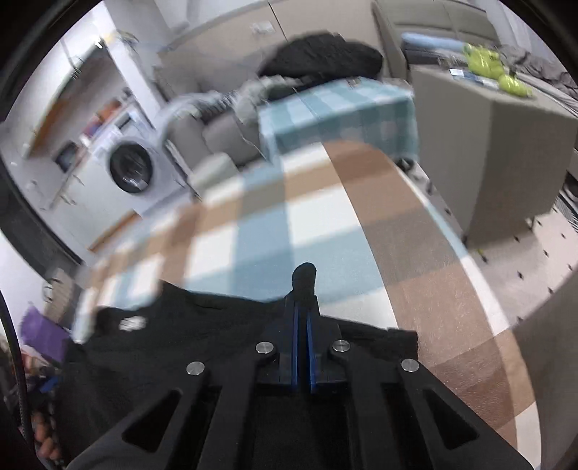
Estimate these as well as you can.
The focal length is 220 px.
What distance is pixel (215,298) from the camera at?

About 20.7 centimeters.

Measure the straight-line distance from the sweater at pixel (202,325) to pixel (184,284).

About 7.5 centimeters.

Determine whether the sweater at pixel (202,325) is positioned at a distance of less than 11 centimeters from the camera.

No.

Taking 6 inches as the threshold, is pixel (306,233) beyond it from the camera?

Yes.

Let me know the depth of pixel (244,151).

About 133.1 centimeters.

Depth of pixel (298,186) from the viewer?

About 27.6 centimeters.

